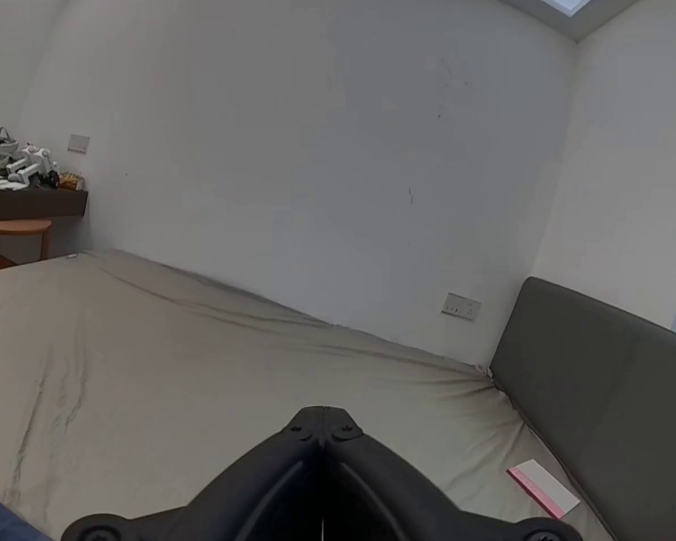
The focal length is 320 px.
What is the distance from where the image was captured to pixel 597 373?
0.723m

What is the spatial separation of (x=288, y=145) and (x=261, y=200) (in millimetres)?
267

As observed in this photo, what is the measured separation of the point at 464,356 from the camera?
56.65 inches

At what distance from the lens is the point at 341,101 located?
50.43 inches

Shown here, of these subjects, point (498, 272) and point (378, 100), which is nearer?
point (378, 100)

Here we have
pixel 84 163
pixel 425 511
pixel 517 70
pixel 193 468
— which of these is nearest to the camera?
pixel 425 511

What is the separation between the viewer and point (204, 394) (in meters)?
0.669

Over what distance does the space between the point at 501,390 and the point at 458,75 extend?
4.645 feet

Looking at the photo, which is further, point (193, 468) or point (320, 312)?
point (320, 312)

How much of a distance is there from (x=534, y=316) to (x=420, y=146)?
86.2cm

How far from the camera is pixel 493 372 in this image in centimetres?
133.5

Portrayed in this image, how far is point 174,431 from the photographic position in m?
0.519

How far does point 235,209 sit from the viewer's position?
136.7 cm

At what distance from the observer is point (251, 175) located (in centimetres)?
134.2

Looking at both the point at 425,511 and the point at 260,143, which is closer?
the point at 425,511

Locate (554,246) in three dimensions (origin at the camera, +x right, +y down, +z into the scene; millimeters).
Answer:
(968, -109, 1235)

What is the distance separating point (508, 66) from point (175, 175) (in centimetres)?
168.4

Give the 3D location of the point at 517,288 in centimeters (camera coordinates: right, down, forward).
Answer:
(85.5, 8.4, 137.9)

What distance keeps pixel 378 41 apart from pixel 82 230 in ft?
5.932

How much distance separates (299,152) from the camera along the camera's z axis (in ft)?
4.335

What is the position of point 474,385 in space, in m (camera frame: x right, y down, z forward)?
(0.569, 0.472, 1.206)

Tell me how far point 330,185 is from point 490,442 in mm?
1132

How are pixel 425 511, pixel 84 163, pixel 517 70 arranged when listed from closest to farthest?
1. pixel 425 511
2. pixel 517 70
3. pixel 84 163
